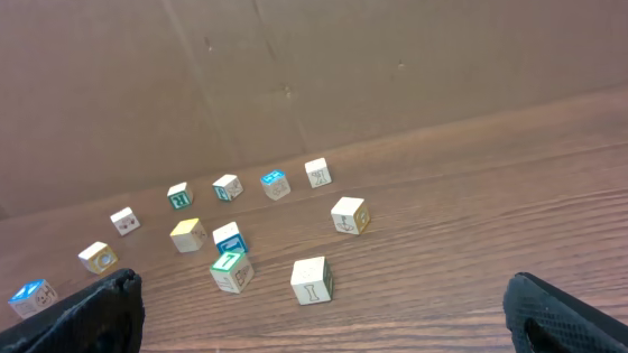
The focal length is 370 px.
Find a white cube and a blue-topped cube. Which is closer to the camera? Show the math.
White cube: pixel (311, 279), depth ≈ 32.6 cm
Blue-topped cube: pixel (35, 297), depth ≈ 44.0 cm
Depths: 32.6 < 44.0
Closer: white cube
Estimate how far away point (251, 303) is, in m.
0.361
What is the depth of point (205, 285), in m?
0.407
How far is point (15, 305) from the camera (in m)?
0.435
